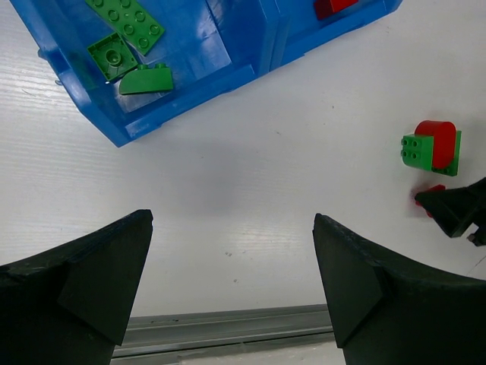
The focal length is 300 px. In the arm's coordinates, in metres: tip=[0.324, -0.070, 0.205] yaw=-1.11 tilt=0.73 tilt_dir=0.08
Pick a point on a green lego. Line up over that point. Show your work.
Green lego: pixel (112, 55)
Spot straight below the gripper: (182, 163)
Gap right in the picture ≈ -0.062 m
Gap up in the picture ≈ 0.104 m
Picture right, in the arm's axes = (cos(yaw), sin(yaw)) = (cos(-1.11), sin(-1.11)) = (0.445, -0.896)
Picture up, in the arm's axes = (-sin(yaw), cos(yaw)) = (0.896, 0.445)
Move = gap right × picture right + gap up × picture up = -0.062 × (0.445, -0.896) + 0.104 × (0.896, 0.445) = (0.066, 0.102) m
Target = tip + move = (0.324, -0.070) + (0.066, 0.102) = (0.390, 0.032) m
Length of the move = √(0.066² + 0.102²) = 0.121 m
Lined up to begin with (within 0.02 m)? 0.121 ≥ 0.02, so no
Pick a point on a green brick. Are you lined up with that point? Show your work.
Green brick: pixel (418, 147)
Spot straight below the gripper: (182, 163)
Gap right in the picture ≈ 0.303 m
Gap up in the picture ≈ 0.014 m
Picture right, in the arm's axes = (cos(yaw), sin(yaw)) = (cos(-1.11), sin(-1.11)) = (0.445, -0.896)
Picture up, in the arm's axes = (-sin(yaw), cos(yaw)) = (0.896, 0.445)
Move = gap right × picture right + gap up × picture up = 0.303 × (0.445, -0.896) + 0.014 × (0.896, 0.445) = (0.147, -0.265) m
Target = tip + move = (0.324, -0.070) + (0.147, -0.265) = (0.471, -0.335) m
Length of the move = √(0.147² + (-0.265)²) = 0.303 m
Lined up (within 0.02 m)? 0.303 ≥ 0.02, so no
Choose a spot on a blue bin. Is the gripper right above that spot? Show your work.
Blue bin: pixel (218, 45)
Spot straight below the gripper: (182, 163)
Gap right in the picture ≈ 0.039 m
Gap up in the picture ≈ 0.123 m
Picture right, in the arm's axes = (cos(yaw), sin(yaw)) = (cos(-1.11), sin(-1.11)) = (0.445, -0.896)
Picture up, in the arm's axes = (-sin(yaw), cos(yaw)) = (0.896, 0.445)
Move = gap right × picture right + gap up × picture up = 0.039 × (0.445, -0.896) + 0.123 × (0.896, 0.445) = (0.128, 0.020) m
Target = tip + move = (0.324, -0.070) + (0.128, 0.020) = (0.452, -0.050) m
Length of the move = √(0.128² + 0.020²) = 0.130 m
Lined up (within 0.02 m)? 0.130 ≥ 0.02, so no
